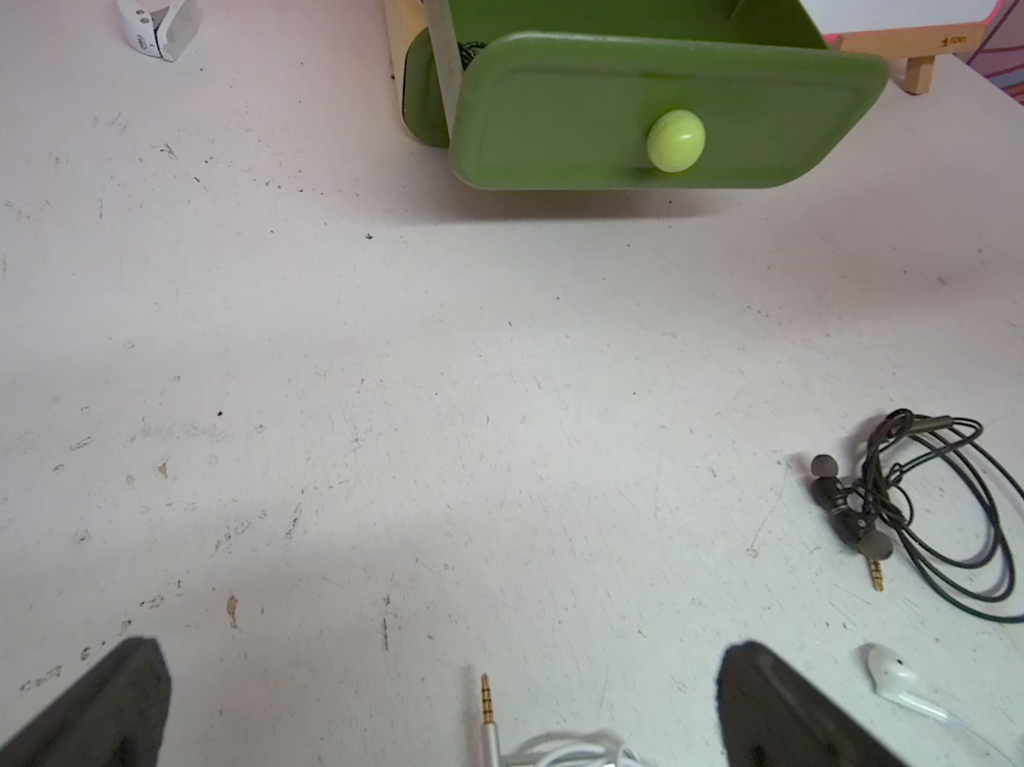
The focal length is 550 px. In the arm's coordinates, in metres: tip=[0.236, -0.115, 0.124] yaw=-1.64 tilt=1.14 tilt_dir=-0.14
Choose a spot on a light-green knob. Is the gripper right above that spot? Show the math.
Light-green knob: pixel (674, 145)
Spot straight below the gripper: (404, 743)
Gap right in the picture: about 0.098 m
Gap up in the picture: about 0.193 m
Picture right, in the arm's axes = (cos(yaw), sin(yaw)) = (cos(-1.64), sin(-1.64)) = (-0.069, -0.998)
Picture up, in the arm's axes = (-sin(yaw), cos(yaw)) = (0.998, -0.069)
Move = gap right * picture right + gap up * picture up = 0.098 * (-0.069, -0.998) + 0.193 * (0.998, -0.069) = (0.186, -0.111) m
New position = tip + move = (0.236, -0.115) + (0.186, -0.111) = (0.422, -0.226) m
Distance to move = sqrt(0.186^2 + (-0.111)^2) = 0.217 m
Lined up (within 0.02 m)? 0.217 >= 0.02, so no
